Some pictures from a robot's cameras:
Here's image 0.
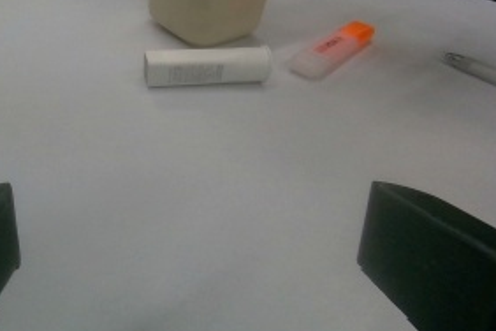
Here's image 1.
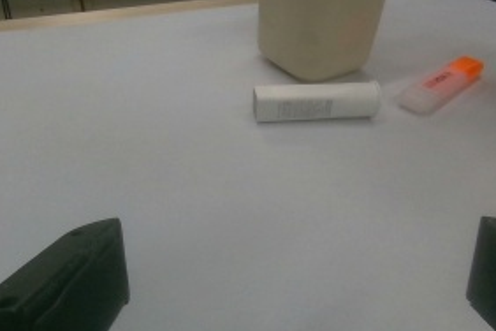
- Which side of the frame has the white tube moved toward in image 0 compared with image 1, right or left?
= left
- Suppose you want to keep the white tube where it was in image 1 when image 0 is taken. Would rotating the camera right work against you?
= yes
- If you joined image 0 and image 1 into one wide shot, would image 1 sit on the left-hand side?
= yes
